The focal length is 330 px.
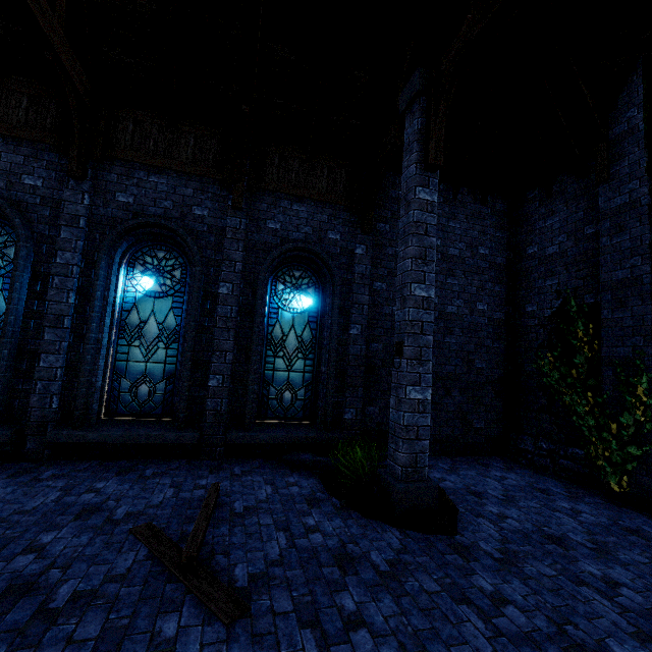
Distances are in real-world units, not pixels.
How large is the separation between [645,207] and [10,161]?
1182 centimetres

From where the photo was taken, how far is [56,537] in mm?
3641

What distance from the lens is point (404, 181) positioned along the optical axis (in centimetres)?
552

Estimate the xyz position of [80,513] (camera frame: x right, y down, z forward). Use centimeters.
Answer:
(-314, 241, 417)

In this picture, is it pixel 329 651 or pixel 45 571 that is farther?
pixel 45 571

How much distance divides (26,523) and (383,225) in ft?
26.8

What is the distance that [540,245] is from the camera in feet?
27.5

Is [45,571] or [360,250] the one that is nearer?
[45,571]

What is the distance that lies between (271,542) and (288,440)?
2.90m

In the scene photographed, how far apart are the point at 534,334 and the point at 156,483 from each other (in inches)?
350

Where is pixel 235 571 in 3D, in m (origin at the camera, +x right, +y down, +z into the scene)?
(-0.91, 2.48, 3.30)

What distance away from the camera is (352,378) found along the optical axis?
298 inches

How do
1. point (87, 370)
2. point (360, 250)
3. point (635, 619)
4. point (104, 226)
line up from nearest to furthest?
1. point (635, 619)
2. point (87, 370)
3. point (104, 226)
4. point (360, 250)

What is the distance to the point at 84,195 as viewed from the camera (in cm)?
634

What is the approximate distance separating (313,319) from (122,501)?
16.2 feet

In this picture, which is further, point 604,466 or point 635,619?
point 604,466

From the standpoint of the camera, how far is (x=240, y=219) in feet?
23.4

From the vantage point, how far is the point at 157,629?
8.38 ft

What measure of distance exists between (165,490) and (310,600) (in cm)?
312

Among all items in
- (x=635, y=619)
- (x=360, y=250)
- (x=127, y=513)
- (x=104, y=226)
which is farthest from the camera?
(x=360, y=250)

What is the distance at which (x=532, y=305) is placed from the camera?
27.7 feet

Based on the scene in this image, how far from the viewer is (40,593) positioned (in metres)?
2.83

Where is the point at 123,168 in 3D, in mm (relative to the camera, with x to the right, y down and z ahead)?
(-4112, -3201, 6629)
